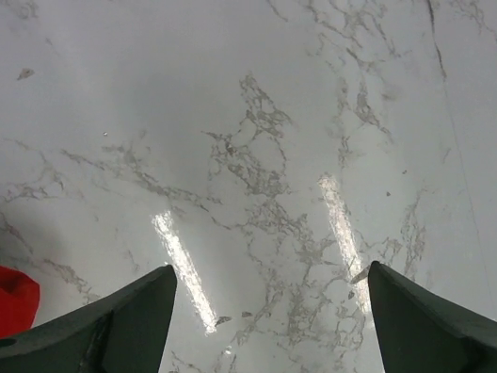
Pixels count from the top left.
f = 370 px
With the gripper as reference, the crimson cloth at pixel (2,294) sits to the left.
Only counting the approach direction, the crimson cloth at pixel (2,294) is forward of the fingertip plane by 2.4cm.
